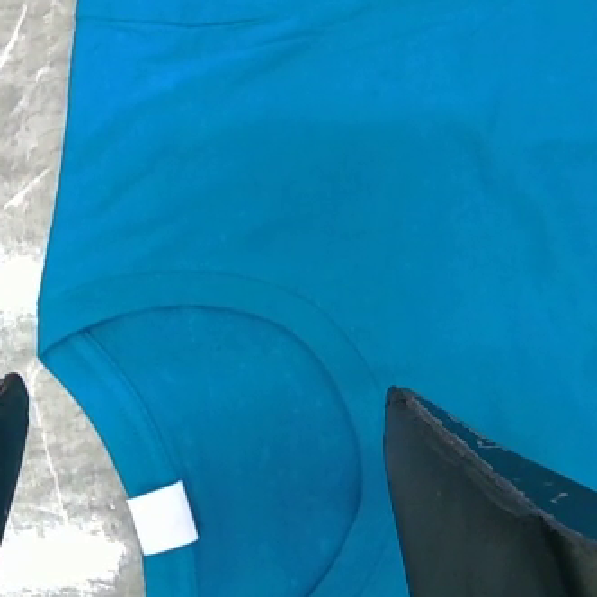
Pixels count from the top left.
Which way must the camera pan, right or left, for the white label located at [164, 518] to arrive at the middle of the frame?

Left

In a list sorted by increasing x-coordinate, would an object exactly at the image centre come before or after the teal-blue t-shirt located at [459, 142]?

Before

